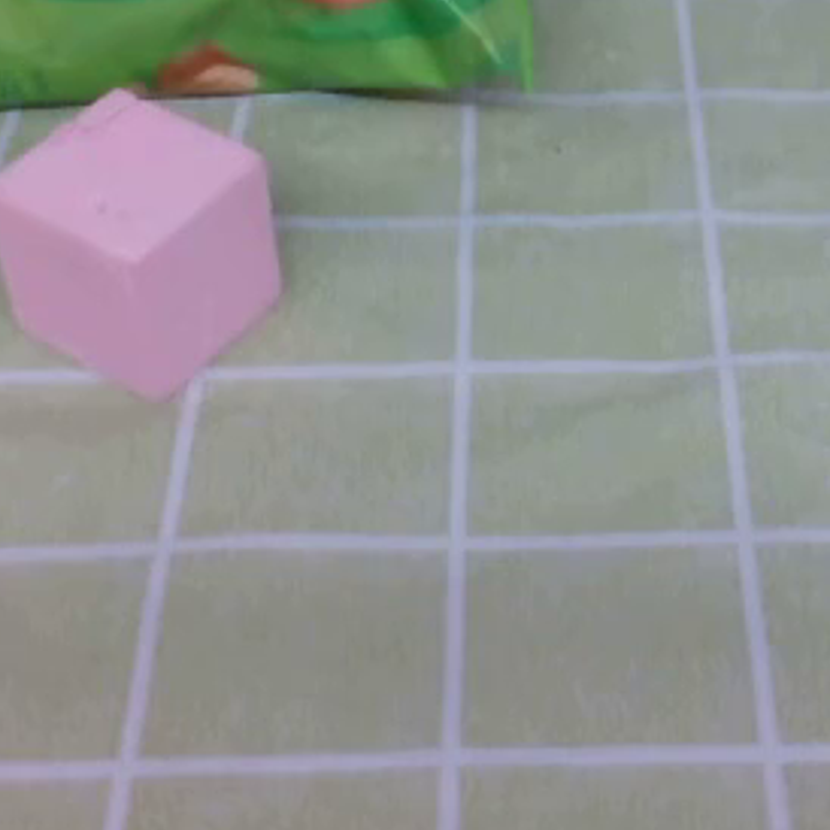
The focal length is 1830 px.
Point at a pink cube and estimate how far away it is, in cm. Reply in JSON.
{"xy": [134, 219], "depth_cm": 31.9}
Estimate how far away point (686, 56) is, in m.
0.416
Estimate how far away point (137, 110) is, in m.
0.340
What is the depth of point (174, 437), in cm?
33.0
